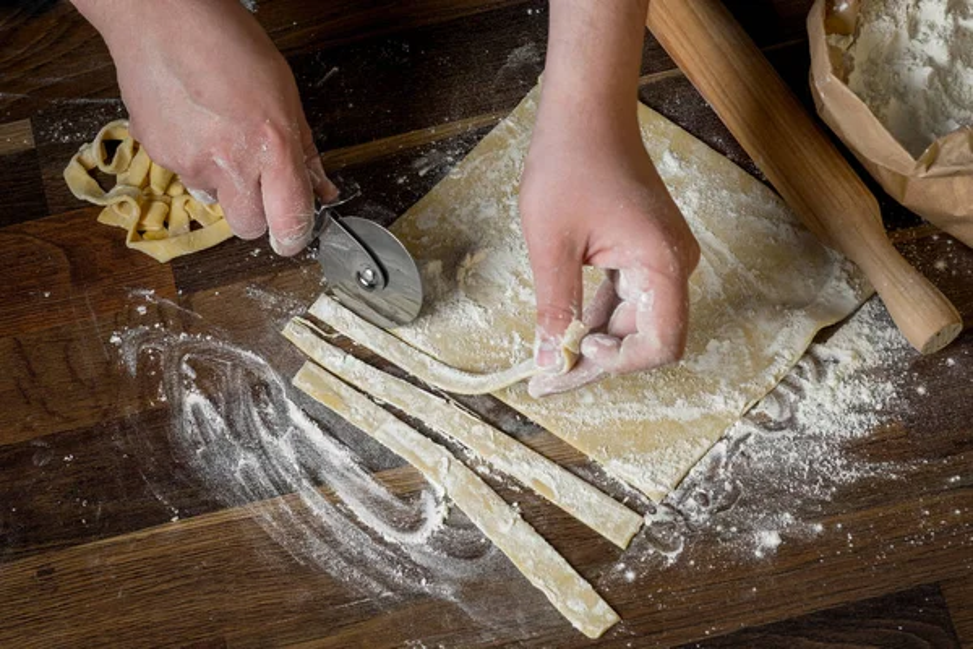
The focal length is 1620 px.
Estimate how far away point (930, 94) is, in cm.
104.3
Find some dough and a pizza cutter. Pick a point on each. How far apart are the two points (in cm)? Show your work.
Dough: pixel (728, 299), depth ≈ 103.5 cm
Pizza cutter: pixel (367, 268), depth ≈ 101.1 cm
Difference across the image ≈ 23.0 cm
Depth difference = 103.5 − 101.1 = 2.4 cm
Total distance = √(difference across the image² + depth difference²) = √(23.0² + 2.4²) = 23.1 cm
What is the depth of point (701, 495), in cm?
99.5
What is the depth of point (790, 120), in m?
1.04
